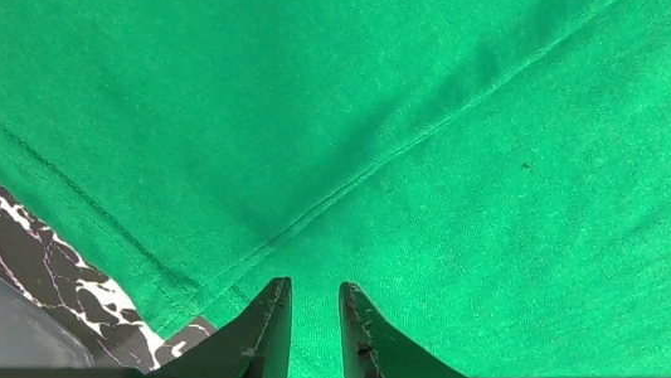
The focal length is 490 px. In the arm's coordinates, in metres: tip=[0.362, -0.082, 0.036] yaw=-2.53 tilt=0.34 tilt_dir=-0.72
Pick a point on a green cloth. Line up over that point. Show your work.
Green cloth: pixel (455, 119)
Spot straight below the gripper: (322, 249)
Error right in the image ≈ 0.037 m
Error up in the image ≈ 0.050 m
Image right, in the arm's axes = (cos(yaw), sin(yaw)) = (cos(-2.53), sin(-2.53)) = (-0.819, -0.574)
Image up, in the arm's axes = (-sin(yaw), cos(yaw)) = (0.574, -0.819)
Move = error right × image right + error up × image up = 0.037 × (-0.819, -0.574) + 0.050 × (0.574, -0.819) = (-0.002, -0.062) m
Goal = tip + move = (0.362, -0.082) + (-0.002, -0.062) = (0.360, -0.144) m
Distance to move = √((-0.002)² + (-0.062)²) = 0.062 m
Lined up before moving (within 0.02 m)? 0.062 ≥ 0.02, so no
